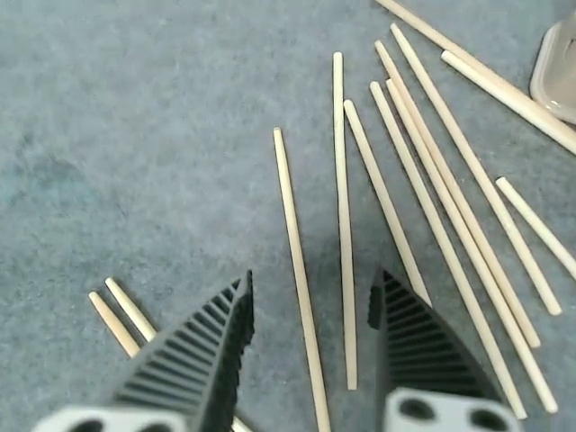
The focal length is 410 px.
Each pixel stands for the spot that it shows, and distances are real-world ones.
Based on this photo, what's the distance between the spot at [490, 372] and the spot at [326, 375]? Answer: distance from the spot at [490, 372] to the spot at [326, 375] is roughly 0.080 metres
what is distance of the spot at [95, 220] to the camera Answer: As far as I can tell, the spot at [95, 220] is 0.225 metres from the camera.
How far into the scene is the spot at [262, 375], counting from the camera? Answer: The z-distance from the camera to the spot at [262, 375] is 0.200 metres.
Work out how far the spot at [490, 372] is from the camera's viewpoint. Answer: The z-distance from the camera to the spot at [490, 372] is 0.200 metres.
